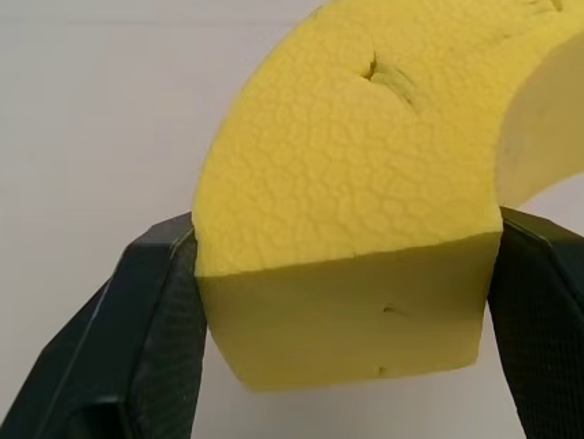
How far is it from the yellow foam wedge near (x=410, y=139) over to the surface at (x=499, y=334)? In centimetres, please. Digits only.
3.4

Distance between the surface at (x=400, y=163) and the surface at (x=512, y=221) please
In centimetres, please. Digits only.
1.8

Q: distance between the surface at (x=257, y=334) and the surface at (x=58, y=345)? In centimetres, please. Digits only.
3.4

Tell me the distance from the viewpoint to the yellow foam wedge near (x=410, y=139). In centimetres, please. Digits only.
8.3

